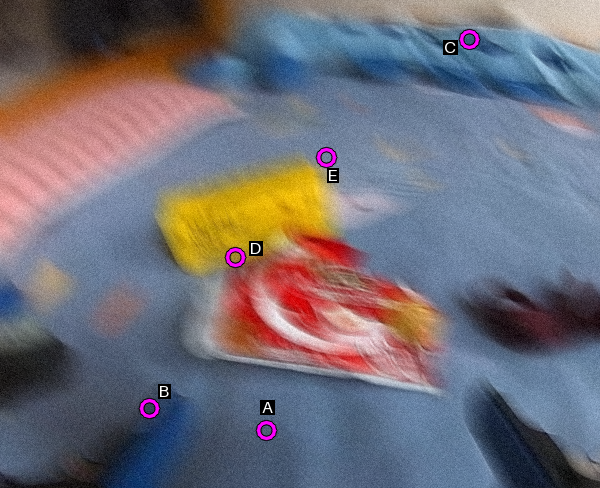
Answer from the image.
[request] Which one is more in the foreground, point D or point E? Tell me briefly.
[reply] Point D is the nearer one.
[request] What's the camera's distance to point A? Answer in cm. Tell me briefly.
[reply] Looks like 15.2 centimetres.
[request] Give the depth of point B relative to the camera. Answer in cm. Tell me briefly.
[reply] Approximately 17.1 centimetres.
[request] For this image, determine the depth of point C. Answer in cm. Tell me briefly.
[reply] Maybe 70.1 centimetres.
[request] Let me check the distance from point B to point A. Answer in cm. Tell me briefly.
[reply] It comes to 7.1 centimetres.
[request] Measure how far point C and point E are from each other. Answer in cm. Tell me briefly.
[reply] Best guess: 60.5 centimetres.
